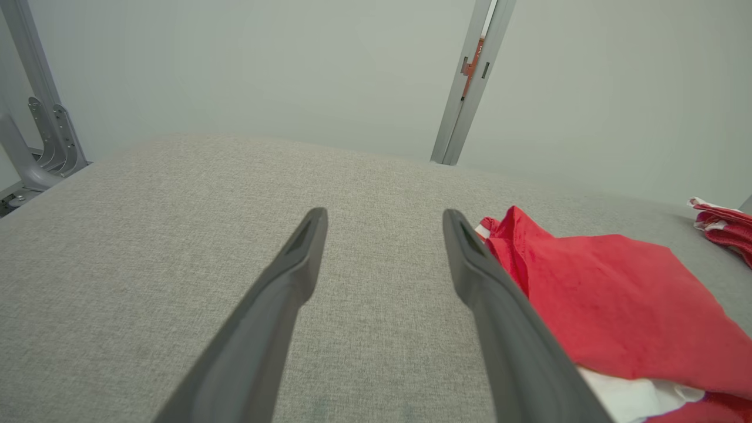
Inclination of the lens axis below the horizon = 37°
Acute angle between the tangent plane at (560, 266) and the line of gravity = 76°
